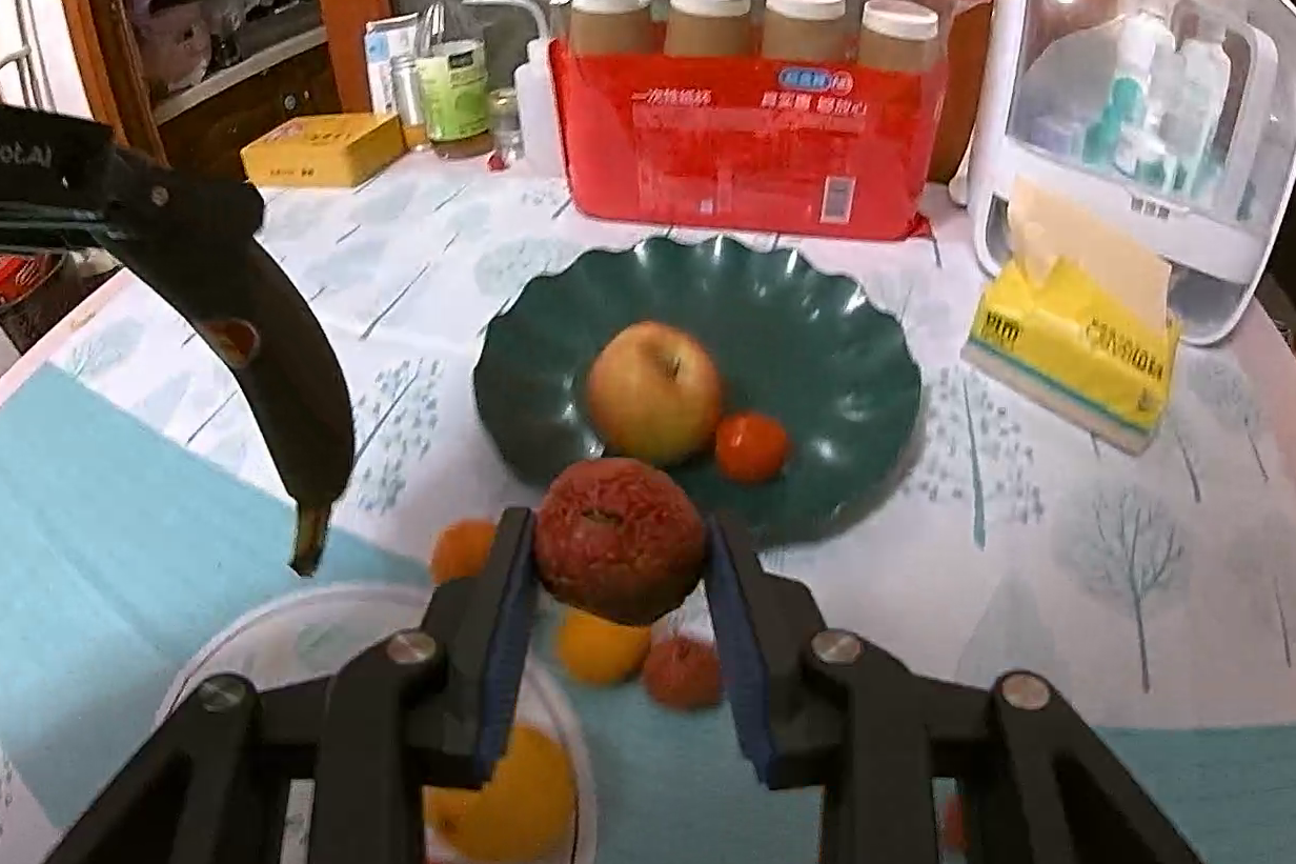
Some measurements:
How wide is the wrinkled red fruit @ (620, 537), for grasping purposes? Use cm. Round it. Don't use digits. Three centimetres
Which is farther out, the wrinkled red fruit @ (620, 537) or the red pack? The red pack
Out of the apple @ (655, 389) and the dark green plate, which one is the farther away? The dark green plate
